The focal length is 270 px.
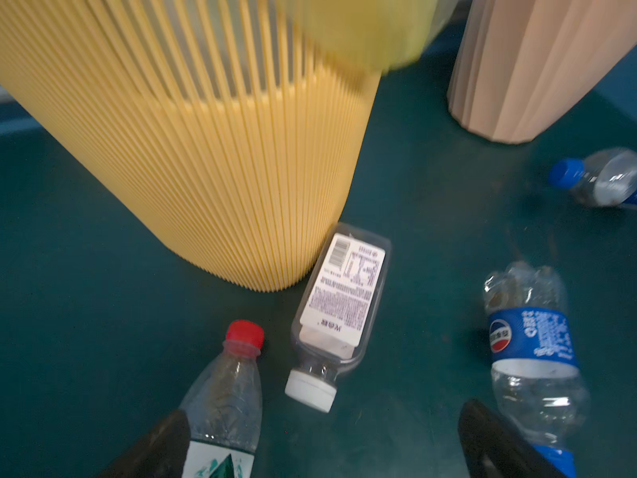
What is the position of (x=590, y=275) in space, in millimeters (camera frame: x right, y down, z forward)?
(312, 39, 303)

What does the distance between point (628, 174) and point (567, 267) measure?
0.11m

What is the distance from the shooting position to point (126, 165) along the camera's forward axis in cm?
14.1

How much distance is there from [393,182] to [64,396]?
15.71 inches

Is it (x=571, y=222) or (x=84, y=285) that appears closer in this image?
(x=84, y=285)

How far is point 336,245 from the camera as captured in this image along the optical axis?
259 millimetres

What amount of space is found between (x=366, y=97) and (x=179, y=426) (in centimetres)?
16.7

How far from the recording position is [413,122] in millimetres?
428

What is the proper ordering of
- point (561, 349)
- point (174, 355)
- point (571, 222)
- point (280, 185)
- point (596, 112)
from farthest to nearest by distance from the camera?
1. point (596, 112)
2. point (571, 222)
3. point (174, 355)
4. point (561, 349)
5. point (280, 185)

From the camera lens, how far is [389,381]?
0.780 ft

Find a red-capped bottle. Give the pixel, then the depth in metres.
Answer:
[228, 393], 0.184 metres

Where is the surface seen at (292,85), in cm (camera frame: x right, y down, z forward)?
(-1.0, -5.5, 11.0)

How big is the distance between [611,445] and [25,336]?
0.54 metres

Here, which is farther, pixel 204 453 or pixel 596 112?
pixel 596 112

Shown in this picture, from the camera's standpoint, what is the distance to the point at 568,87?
0.30 meters

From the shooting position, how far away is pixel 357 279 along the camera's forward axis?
243mm

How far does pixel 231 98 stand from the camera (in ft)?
0.35

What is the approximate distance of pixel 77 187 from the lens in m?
0.34
